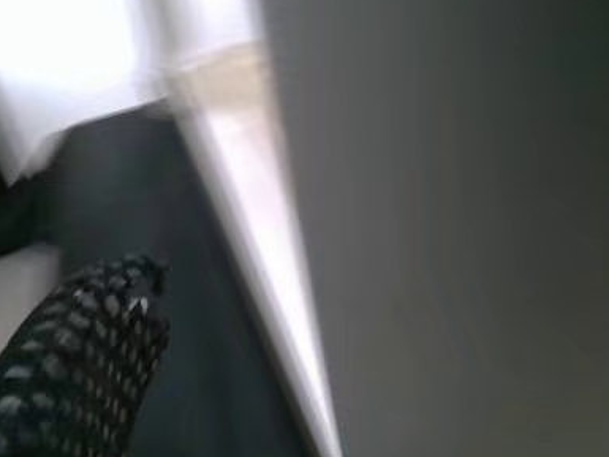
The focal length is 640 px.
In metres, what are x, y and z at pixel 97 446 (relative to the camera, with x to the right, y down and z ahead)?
(-0.023, 0.024, 0.069)

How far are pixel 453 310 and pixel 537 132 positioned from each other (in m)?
0.018

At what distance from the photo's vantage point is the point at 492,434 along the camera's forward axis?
61mm

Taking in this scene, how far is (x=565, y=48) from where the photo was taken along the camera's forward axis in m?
0.040

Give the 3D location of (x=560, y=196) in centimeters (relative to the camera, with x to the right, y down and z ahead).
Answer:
(1.8, -0.2, 4.5)

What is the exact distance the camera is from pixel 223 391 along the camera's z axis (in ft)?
0.878

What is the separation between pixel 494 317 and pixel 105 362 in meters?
0.046

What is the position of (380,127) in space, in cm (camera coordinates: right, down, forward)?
(0.6, -0.7, 4.8)

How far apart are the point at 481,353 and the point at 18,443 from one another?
0.149ft

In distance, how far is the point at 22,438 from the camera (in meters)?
0.063

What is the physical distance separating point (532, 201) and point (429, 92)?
1.1 centimetres

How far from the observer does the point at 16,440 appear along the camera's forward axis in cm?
6.3

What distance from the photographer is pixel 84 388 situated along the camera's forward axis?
7.0cm

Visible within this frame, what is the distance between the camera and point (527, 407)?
5.7 cm

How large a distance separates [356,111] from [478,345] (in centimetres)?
2.3

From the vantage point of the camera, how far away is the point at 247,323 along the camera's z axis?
0.301 metres

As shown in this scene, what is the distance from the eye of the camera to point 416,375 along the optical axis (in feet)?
0.201
